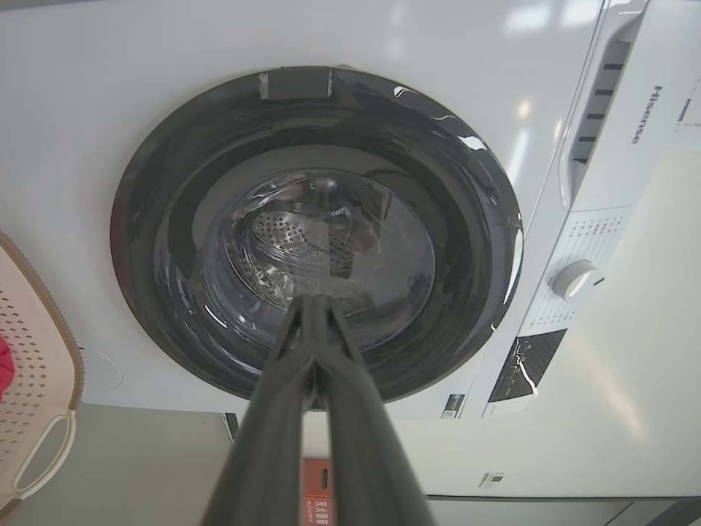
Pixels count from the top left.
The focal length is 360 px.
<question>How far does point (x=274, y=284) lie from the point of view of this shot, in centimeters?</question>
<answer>54.5 cm.</answer>
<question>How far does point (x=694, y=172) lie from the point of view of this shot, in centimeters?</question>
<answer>58.7 cm.</answer>
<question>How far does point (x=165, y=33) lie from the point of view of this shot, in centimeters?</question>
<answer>31.1 cm.</answer>
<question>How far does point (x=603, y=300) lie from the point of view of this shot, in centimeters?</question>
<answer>71.4 cm.</answer>
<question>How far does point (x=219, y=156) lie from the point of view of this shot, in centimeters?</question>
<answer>38.8 cm.</answer>
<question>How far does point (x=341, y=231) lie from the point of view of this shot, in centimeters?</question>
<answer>48.9 cm.</answer>
